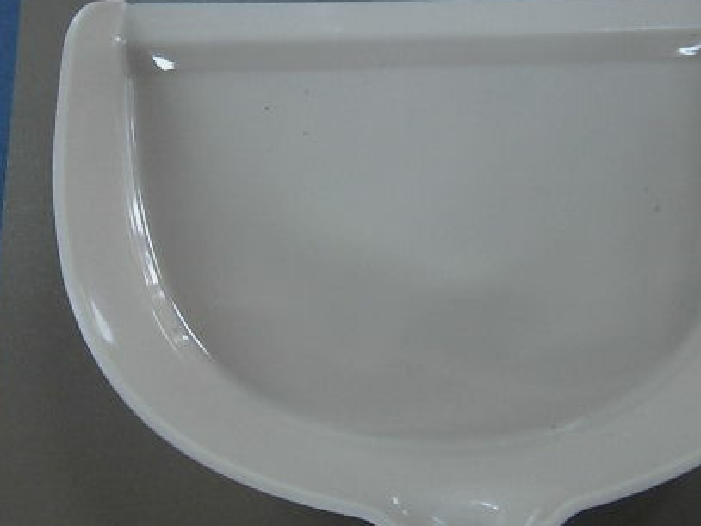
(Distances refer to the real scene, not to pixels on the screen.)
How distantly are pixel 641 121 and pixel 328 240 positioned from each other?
0.368 feet

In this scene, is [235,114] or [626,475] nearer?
[626,475]

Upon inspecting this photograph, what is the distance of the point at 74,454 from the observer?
260 mm

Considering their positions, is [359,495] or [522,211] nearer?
[359,495]

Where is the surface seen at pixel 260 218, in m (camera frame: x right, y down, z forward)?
(-0.029, -0.015, 0.265)

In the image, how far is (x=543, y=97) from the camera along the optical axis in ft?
0.874

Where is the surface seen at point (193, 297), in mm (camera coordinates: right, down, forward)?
(-50, 11, 262)

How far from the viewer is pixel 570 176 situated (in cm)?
25.9

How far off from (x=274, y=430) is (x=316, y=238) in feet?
0.203

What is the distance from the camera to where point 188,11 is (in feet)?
0.912

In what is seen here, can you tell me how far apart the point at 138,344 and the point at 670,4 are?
0.208m

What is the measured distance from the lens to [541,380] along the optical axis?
244mm

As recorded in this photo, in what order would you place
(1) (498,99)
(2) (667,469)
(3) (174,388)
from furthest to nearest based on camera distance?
1. (1) (498,99)
2. (3) (174,388)
3. (2) (667,469)

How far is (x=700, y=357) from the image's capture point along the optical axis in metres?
0.237

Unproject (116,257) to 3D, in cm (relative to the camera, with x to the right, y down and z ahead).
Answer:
(-7.4, -0.2, 26.1)

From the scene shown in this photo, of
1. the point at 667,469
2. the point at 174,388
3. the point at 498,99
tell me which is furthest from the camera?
the point at 498,99

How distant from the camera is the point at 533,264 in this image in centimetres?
25.2

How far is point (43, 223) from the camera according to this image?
0.922ft

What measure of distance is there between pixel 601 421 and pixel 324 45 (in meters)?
0.152

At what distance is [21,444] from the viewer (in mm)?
262

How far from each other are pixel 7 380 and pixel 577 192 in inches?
7.67

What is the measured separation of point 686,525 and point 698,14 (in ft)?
0.546
